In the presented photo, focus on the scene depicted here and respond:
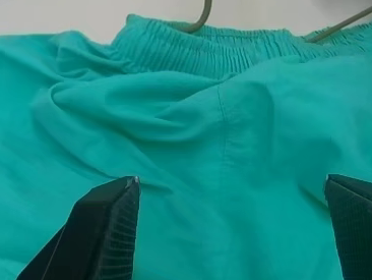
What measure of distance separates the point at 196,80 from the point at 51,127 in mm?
80

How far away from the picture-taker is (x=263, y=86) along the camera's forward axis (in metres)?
0.18

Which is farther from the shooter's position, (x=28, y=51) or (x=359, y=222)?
(x=28, y=51)

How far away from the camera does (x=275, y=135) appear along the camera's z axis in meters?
0.18

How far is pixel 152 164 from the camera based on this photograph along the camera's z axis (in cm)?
19.7

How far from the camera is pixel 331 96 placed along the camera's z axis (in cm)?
17.7

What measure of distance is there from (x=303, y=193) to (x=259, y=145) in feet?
0.10

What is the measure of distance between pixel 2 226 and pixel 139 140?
72 mm

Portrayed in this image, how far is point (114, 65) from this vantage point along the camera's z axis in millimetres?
232

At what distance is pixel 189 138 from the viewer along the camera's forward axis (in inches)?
7.61

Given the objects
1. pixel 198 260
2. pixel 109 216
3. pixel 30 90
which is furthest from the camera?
pixel 30 90

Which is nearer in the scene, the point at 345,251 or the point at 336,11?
the point at 345,251

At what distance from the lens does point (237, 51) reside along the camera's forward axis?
23.7 cm

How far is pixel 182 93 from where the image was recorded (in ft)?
0.70

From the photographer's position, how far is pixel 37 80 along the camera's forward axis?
0.749 ft

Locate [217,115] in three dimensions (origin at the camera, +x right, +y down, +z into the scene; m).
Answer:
(0.016, -0.012, 0.194)

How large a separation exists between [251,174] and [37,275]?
0.13 m

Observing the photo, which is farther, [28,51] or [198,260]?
[28,51]

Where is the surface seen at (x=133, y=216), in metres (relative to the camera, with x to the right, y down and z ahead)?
(-0.012, 0.018, 0.093)

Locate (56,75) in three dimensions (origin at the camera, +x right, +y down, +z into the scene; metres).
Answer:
(-0.073, -0.037, 0.229)

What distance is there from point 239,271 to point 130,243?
8.7cm

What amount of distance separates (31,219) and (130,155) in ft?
0.18

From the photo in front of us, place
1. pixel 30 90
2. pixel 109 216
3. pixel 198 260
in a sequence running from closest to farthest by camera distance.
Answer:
pixel 109 216 < pixel 198 260 < pixel 30 90
